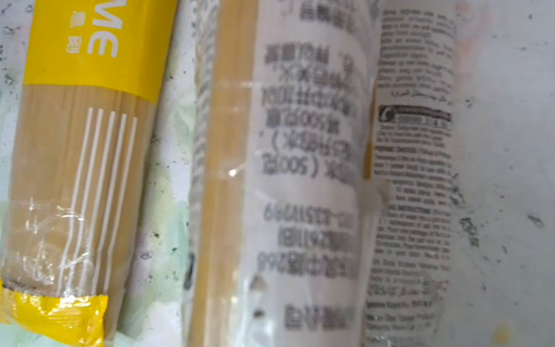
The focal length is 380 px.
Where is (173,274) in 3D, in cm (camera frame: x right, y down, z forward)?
(-5.7, 5.1, 19.7)

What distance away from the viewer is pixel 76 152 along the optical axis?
0.607ft

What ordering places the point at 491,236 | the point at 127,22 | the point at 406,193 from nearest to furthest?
1. the point at 406,193
2. the point at 491,236
3. the point at 127,22

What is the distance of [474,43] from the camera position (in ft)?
0.608

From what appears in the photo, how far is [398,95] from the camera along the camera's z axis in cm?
15.7

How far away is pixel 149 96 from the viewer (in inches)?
7.84

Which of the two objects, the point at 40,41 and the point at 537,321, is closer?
the point at 537,321

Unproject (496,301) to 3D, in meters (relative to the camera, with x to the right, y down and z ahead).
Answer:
(0.095, 0.053, 0.166)

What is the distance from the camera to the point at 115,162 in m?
0.187

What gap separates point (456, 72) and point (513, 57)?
0.080 ft

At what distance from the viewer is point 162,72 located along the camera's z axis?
20.9 cm

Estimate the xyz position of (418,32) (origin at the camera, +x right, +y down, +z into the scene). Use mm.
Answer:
(57, -53, 161)

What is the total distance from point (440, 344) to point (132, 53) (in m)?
0.198

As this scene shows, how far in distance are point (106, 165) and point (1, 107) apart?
0.115 meters

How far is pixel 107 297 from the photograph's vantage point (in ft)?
0.582

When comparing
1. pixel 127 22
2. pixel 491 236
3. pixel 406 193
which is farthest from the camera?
pixel 127 22

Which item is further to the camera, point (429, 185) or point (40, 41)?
point (40, 41)

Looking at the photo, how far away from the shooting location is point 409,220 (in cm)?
14.9

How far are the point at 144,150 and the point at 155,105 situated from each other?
0.024m

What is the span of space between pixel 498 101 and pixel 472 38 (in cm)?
3.1

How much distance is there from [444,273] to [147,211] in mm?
151

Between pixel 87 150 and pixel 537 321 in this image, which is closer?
pixel 537 321

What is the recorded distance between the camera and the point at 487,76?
0.597 ft
